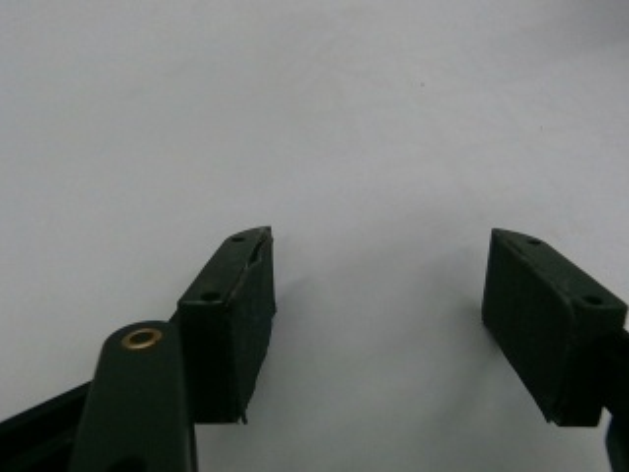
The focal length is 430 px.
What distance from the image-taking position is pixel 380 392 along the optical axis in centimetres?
9.9

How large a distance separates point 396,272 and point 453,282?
0.01m

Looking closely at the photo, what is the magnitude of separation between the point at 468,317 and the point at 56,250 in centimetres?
11.3

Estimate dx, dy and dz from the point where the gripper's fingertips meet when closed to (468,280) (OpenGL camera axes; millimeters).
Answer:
(25, -4, 1)

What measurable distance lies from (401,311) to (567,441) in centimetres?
4.4

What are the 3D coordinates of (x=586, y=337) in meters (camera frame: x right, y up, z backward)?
(0.042, -0.016, -0.063)

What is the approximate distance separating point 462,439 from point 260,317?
53 mm

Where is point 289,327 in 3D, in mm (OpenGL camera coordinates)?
(-6, -23, -108)

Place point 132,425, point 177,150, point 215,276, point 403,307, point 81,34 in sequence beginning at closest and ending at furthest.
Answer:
point 132,425, point 215,276, point 403,307, point 177,150, point 81,34

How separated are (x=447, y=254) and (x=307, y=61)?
91mm

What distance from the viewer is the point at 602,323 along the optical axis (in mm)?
62

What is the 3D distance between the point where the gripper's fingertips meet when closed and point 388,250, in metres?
0.008

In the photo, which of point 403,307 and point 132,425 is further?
point 403,307

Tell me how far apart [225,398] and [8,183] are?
110 mm

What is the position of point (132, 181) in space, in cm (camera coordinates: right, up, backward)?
(-5.5, 1.7, -13.4)

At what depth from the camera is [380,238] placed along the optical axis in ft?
0.39

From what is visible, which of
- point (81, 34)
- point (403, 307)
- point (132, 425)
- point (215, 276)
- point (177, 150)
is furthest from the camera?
point (81, 34)

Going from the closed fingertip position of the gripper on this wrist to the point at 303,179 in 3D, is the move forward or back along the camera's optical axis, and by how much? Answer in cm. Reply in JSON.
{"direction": "forward", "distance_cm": 1.9}

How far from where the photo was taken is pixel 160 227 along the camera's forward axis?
125mm

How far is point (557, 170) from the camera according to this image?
13.0 centimetres

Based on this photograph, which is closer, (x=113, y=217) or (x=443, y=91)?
(x=113, y=217)

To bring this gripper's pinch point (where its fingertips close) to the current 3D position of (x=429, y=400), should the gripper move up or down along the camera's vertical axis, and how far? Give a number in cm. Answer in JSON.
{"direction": "down", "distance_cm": 3.1}

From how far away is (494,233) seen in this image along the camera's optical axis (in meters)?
0.09

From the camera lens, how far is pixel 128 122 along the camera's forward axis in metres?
0.15

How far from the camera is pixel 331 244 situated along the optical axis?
0.392ft

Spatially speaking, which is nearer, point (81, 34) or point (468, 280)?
point (468, 280)

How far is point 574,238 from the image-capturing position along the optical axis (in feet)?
0.38
